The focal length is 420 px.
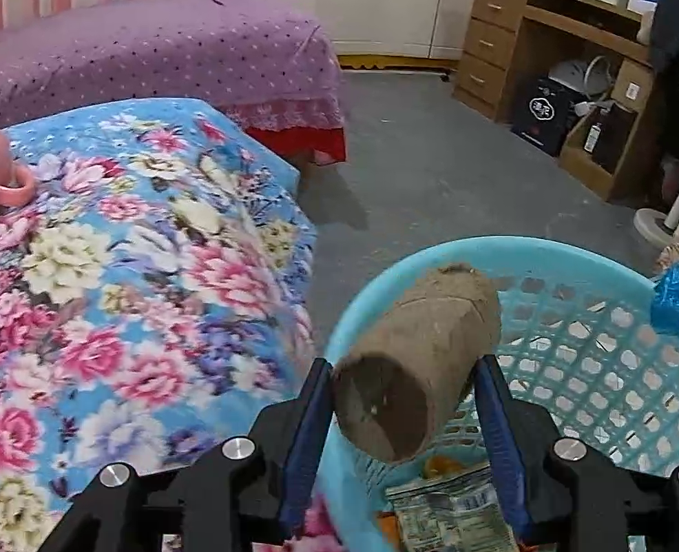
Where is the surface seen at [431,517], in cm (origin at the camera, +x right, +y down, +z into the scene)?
(6.9, 20.1, 30.6)

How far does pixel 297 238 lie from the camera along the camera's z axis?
1.265 ft

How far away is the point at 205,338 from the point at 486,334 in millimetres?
121

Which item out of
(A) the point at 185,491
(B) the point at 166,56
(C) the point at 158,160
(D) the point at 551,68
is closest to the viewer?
(A) the point at 185,491

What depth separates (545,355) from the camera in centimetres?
28.3

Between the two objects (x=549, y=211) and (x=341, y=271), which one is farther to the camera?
(x=549, y=211)

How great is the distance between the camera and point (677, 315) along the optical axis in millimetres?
136

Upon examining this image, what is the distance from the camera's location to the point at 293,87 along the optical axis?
92.9 centimetres

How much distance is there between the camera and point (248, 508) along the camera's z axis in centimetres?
6.7

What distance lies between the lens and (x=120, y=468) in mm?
70

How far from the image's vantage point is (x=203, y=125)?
1.180ft

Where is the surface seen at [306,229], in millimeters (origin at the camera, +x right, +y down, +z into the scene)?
(-31, -43, 395)

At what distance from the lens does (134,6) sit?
1290 mm

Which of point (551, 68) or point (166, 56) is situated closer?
point (166, 56)

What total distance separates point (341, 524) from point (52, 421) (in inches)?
4.87

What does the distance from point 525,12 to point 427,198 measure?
107.9 cm

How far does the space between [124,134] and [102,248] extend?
0.503 feet

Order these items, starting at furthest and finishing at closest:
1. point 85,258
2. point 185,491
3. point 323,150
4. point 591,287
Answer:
1. point 323,150
2. point 591,287
3. point 85,258
4. point 185,491

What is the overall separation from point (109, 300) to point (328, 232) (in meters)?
0.916

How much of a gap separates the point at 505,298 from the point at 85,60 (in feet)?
3.123

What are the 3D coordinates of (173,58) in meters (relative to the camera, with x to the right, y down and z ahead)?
(-0.381, -0.464, 0.798)

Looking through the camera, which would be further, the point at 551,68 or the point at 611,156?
the point at 551,68

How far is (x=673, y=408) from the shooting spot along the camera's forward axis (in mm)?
208
